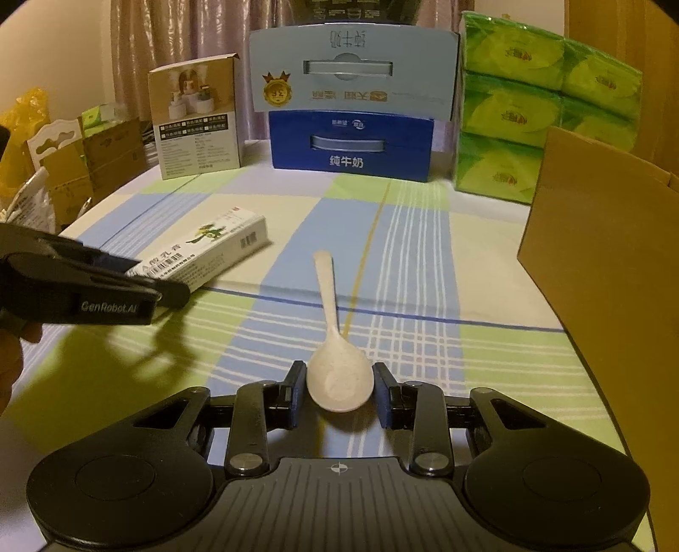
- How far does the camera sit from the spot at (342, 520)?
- The camera is separated from the spot at (342, 520) by 4.2 cm.
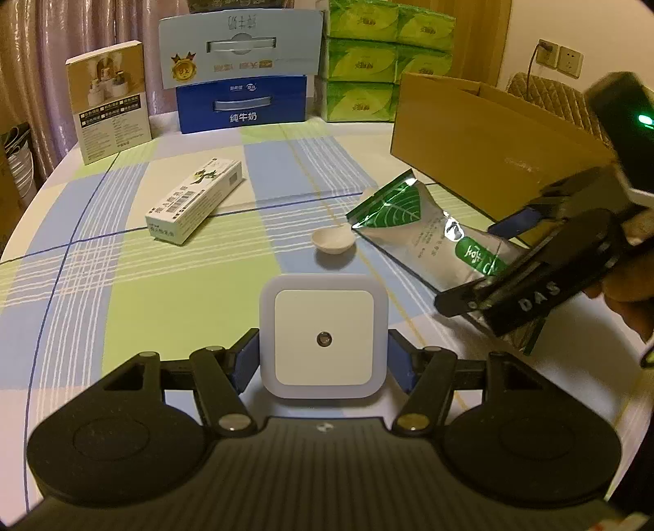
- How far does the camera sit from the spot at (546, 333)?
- The camera is separated from the spot at (546, 333) by 19.8 cm.
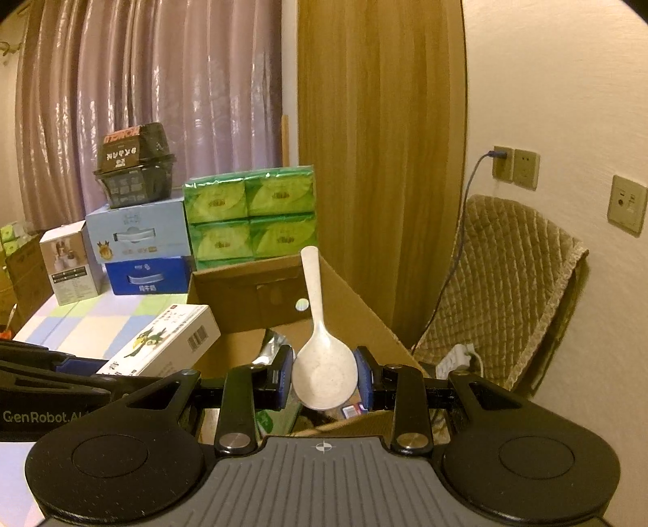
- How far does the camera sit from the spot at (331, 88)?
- The camera is separated from the spot at (331, 88) by 65.7 cm.
